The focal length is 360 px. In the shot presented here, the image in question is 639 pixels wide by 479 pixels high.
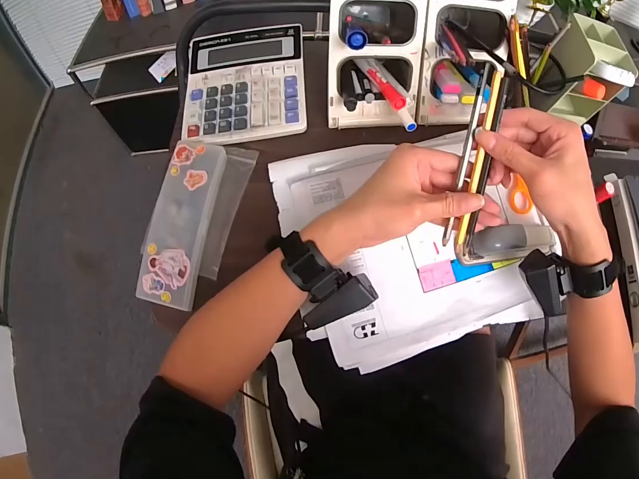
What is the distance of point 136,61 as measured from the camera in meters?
0.89

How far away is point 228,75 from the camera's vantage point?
1.379 feet

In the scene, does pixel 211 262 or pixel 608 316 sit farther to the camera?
pixel 211 262

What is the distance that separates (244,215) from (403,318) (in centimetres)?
20.4

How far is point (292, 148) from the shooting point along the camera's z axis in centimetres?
41.1

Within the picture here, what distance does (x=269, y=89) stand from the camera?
1.351 ft

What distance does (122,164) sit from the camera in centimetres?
118.6

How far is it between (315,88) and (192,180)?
199mm

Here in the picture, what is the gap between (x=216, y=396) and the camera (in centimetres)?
30.8

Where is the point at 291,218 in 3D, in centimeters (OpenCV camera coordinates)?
(-3.0, -2.2, 38.5)

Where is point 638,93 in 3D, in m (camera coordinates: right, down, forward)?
(1.237, -0.587, 0.894)

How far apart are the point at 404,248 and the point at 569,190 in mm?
184

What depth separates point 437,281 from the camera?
0.37m

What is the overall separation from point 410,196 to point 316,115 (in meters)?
0.20

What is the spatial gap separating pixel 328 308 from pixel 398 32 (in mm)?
360

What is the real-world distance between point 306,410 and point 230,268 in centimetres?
27.8

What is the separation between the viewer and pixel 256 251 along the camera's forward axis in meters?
0.39

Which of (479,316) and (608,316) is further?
(479,316)

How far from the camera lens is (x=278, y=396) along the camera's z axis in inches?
22.69

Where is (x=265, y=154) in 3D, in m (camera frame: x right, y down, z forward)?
(-0.066, -0.098, 0.410)

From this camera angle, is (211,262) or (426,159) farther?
(211,262)
